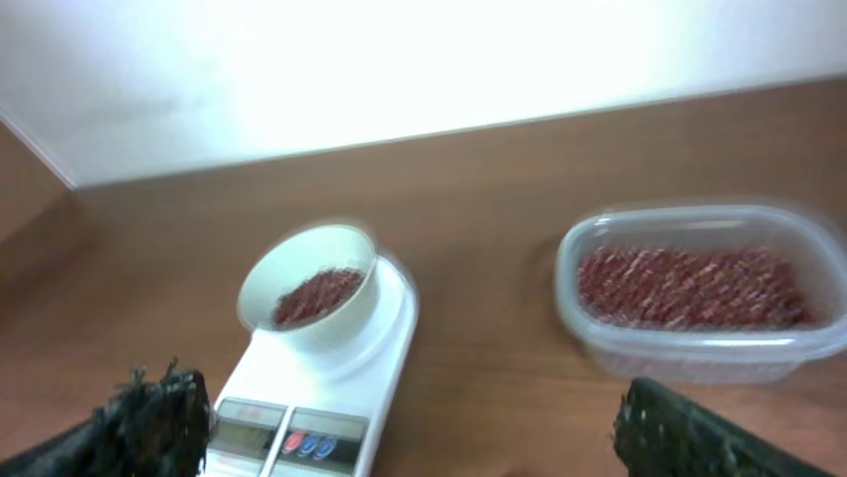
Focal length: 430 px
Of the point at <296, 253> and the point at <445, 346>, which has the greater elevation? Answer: The point at <296, 253>
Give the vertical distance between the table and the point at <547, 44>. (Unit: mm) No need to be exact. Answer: 99 mm
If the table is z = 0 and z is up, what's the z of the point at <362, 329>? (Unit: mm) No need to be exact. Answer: 46 mm
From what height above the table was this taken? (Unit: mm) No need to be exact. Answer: 308 mm
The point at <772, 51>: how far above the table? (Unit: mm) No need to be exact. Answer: 41 mm
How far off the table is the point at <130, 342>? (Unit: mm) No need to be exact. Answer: 0 mm
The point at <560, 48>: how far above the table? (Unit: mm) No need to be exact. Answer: 92 mm
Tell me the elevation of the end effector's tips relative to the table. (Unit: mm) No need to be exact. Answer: 223 mm
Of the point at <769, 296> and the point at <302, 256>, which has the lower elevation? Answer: The point at <769, 296>
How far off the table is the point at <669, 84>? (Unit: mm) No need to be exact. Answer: 19 mm
